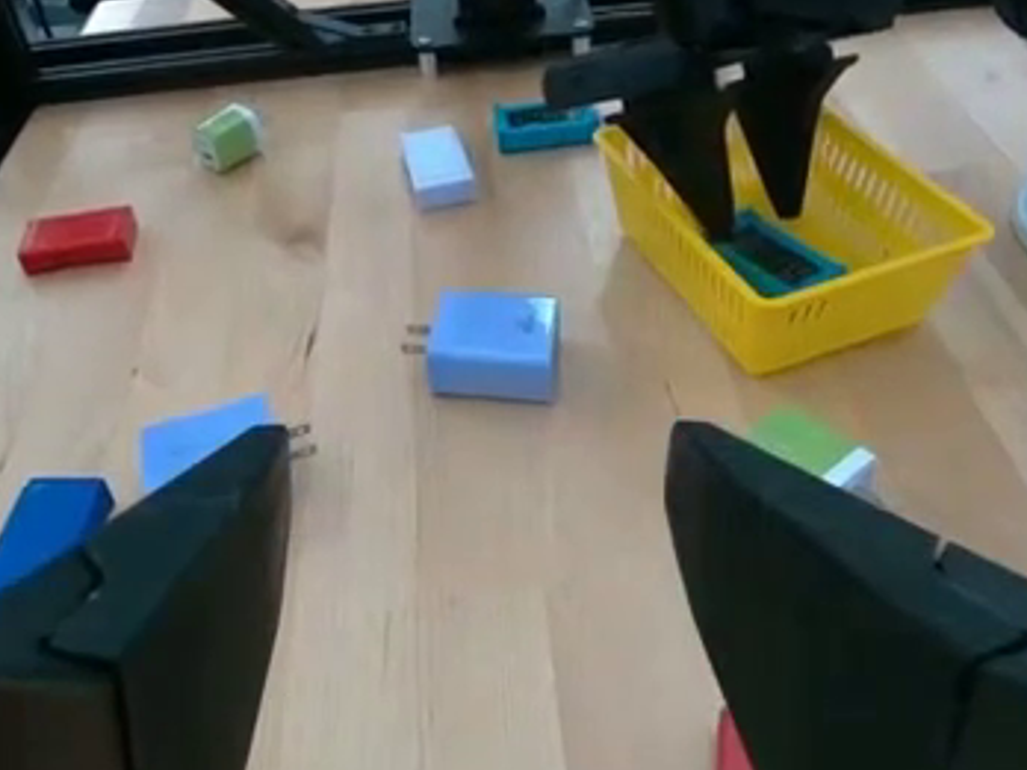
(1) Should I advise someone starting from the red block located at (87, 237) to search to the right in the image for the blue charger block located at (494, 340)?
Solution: Yes.
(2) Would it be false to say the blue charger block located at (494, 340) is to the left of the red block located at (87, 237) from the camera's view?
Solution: Yes.
